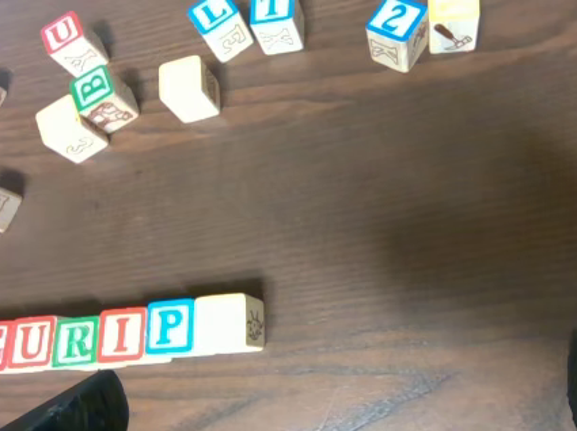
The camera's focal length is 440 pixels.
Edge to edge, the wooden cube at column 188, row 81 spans 3.9 cm.
